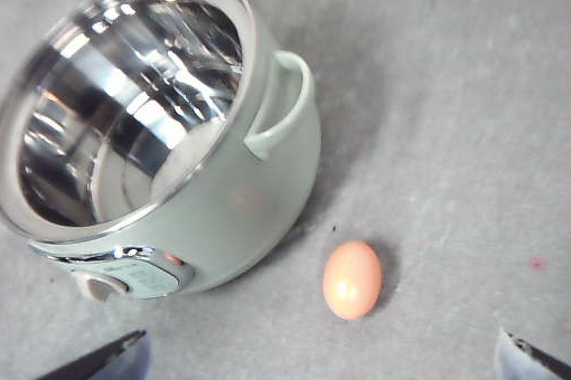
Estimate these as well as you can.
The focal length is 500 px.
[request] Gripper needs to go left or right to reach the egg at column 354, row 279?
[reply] right
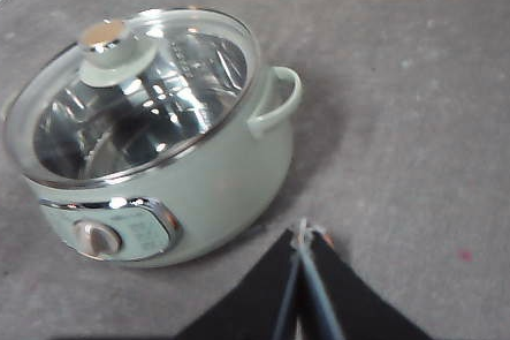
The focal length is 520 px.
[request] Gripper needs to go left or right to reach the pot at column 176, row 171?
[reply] left
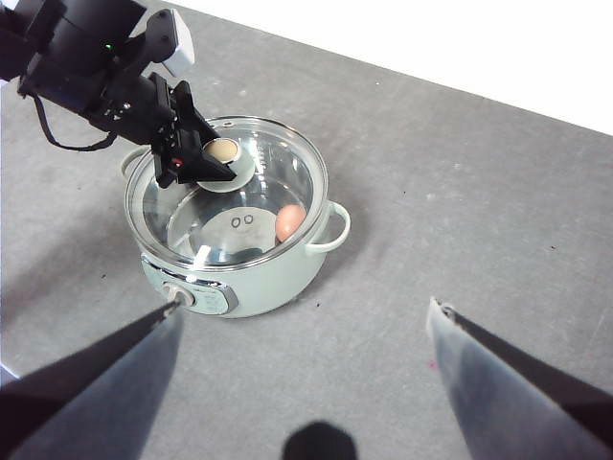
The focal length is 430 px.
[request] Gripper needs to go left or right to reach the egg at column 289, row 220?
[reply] left
